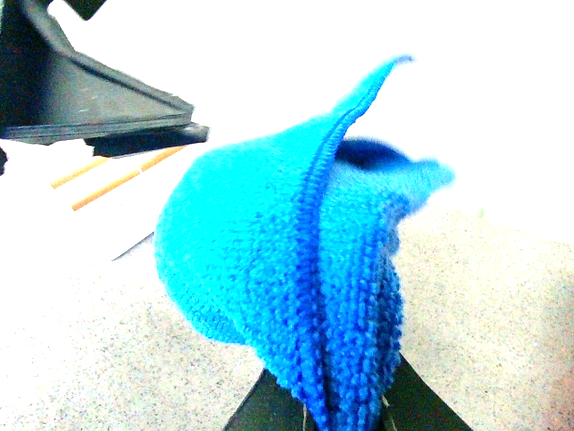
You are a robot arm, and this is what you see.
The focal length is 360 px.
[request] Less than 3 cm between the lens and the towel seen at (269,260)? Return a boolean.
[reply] false
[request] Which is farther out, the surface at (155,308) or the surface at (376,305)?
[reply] surface at (155,308)
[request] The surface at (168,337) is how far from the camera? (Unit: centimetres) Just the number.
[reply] 46.7
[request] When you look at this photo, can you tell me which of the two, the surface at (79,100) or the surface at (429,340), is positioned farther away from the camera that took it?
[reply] surface at (429,340)
